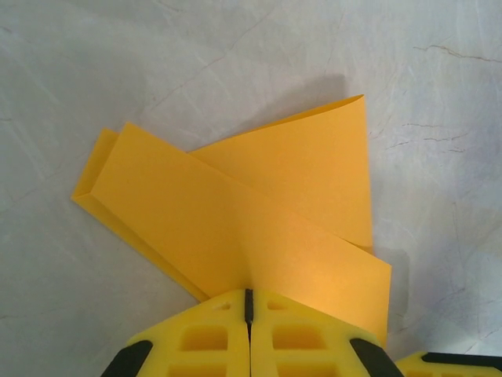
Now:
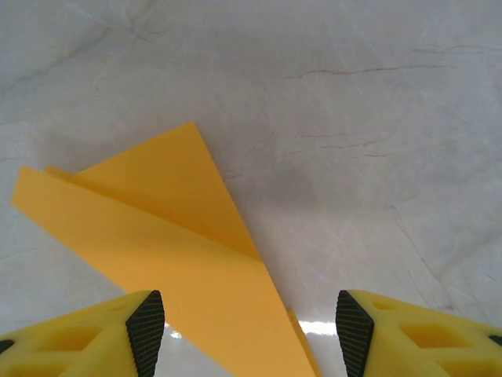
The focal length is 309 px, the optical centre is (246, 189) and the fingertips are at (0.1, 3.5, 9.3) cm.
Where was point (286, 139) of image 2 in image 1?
[400, 125]
